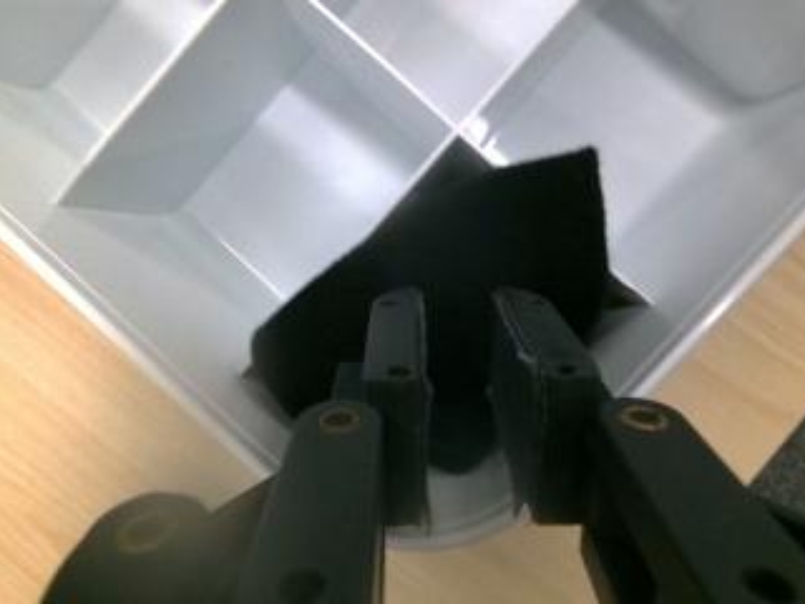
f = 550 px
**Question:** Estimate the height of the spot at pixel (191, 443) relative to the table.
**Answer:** Roughly 0.0 inches.

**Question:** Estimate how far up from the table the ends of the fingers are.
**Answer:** Roughly 2.7 inches.

